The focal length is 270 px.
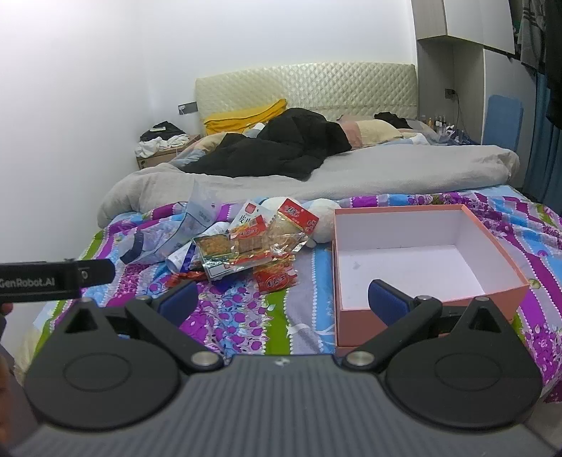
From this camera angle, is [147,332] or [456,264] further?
[456,264]

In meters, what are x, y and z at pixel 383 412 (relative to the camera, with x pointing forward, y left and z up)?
(0.039, -0.020, -0.036)

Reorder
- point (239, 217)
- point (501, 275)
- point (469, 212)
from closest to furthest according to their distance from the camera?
point (501, 275) < point (469, 212) < point (239, 217)

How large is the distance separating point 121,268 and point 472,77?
8.054 ft

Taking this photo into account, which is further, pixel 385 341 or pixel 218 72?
pixel 218 72

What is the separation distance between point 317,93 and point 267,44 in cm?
58.7

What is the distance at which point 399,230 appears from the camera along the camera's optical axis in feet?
1.927

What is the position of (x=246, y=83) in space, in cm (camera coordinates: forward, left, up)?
(182.6, 27.2, 112.4)

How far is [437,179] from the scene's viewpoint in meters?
0.798

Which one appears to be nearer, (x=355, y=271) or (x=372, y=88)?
(x=355, y=271)

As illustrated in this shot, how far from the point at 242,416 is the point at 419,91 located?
239.7 centimetres

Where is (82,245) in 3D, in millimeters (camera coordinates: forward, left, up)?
(1170, 1106, -102)

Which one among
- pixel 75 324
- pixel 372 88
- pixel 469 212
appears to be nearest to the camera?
pixel 75 324

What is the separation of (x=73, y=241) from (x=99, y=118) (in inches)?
31.48

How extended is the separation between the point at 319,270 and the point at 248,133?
0.969 meters

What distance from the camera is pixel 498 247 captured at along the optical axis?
1.253ft

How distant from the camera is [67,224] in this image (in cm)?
105.7

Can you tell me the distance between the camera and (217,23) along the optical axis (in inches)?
64.36

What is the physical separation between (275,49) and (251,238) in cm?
183.1

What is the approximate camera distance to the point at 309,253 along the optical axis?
647 mm

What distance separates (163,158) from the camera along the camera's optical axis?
1783 mm

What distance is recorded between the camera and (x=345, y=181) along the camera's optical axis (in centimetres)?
85.0

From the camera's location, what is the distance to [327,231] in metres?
0.624
